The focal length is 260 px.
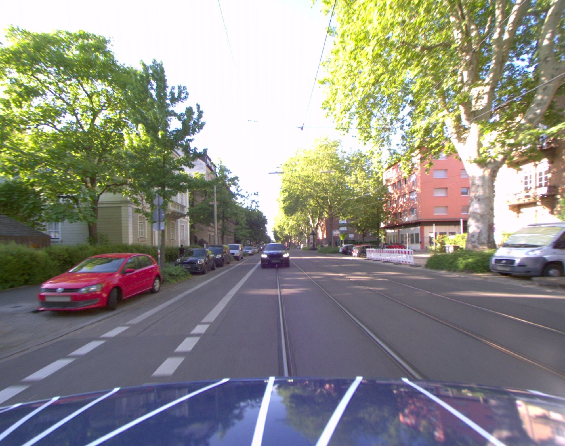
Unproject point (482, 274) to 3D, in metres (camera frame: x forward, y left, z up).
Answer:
(12.09, -9.12, -2.41)

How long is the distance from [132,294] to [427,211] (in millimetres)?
42701

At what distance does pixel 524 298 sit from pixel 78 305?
1186 cm

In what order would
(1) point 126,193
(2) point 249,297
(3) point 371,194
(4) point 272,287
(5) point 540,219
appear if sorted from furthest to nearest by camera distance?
(3) point 371,194, (5) point 540,219, (1) point 126,193, (4) point 272,287, (2) point 249,297

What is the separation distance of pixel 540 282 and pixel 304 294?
27.0 feet

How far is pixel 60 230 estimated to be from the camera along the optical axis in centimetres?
1863

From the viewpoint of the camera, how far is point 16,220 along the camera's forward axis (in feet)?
39.7

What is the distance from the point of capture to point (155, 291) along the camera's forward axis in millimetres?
8628

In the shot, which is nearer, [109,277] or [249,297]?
[109,277]

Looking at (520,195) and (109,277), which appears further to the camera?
(520,195)

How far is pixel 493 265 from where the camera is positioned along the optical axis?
1120 cm

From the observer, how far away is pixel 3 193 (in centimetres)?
1232

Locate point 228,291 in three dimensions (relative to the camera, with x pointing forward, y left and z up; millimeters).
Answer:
(9397, 2055, -2573)

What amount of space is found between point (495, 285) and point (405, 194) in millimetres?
38593

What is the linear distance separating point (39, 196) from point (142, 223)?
8.61 m

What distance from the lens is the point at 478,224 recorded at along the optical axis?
13980 mm

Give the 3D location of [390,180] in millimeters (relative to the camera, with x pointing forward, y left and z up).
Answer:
(51483, -20540, 7939)

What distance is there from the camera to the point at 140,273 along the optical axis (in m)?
7.85

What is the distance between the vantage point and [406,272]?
14.9 metres

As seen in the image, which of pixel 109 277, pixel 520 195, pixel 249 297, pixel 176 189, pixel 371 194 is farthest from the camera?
pixel 371 194

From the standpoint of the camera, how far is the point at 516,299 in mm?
7696

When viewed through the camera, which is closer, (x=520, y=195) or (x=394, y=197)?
(x=520, y=195)

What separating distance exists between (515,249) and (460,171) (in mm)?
36289
